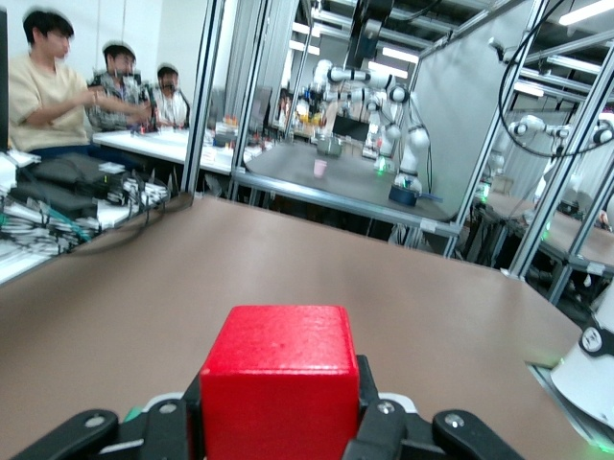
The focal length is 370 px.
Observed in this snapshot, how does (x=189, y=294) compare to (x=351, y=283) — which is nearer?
(x=189, y=294)

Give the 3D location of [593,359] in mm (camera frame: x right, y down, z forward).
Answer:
(493, 219, 641)

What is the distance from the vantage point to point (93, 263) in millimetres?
719

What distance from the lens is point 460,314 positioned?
2.963ft

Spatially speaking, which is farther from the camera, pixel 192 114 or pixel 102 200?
pixel 192 114

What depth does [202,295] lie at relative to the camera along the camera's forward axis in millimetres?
707

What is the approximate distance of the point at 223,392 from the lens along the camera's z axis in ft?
0.366

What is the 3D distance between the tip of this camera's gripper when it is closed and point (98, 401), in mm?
376

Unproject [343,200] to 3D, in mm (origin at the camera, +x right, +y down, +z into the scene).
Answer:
(179, -177, 1975)

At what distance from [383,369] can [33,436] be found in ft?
1.553

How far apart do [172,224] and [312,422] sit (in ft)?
3.222

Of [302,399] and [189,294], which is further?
[189,294]

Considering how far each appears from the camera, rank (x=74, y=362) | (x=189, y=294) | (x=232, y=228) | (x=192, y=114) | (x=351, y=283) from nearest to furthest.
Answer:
(x=74, y=362) < (x=189, y=294) < (x=351, y=283) < (x=232, y=228) < (x=192, y=114)

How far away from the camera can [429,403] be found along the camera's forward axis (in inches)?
22.25

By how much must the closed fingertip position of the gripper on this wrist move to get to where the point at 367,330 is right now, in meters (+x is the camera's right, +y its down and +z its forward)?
(0.124, 0.126, 0.566)

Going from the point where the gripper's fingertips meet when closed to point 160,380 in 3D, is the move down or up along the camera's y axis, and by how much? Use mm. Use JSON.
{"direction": "down", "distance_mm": 129}

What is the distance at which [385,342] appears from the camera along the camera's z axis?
0.703 m

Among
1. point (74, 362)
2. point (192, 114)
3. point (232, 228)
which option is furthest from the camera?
point (192, 114)

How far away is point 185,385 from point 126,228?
567 mm

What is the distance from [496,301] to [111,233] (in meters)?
1.030

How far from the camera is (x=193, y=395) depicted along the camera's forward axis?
125mm

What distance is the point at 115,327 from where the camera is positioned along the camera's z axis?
0.559m

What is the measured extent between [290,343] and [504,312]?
101.2 centimetres

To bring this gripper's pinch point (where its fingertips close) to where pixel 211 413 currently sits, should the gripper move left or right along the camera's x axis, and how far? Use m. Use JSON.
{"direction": "left", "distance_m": 0.020}

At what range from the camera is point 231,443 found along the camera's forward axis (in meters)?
0.114

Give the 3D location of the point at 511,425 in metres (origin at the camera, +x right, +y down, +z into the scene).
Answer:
(0.309, 0.293, 0.564)

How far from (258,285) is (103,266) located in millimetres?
307
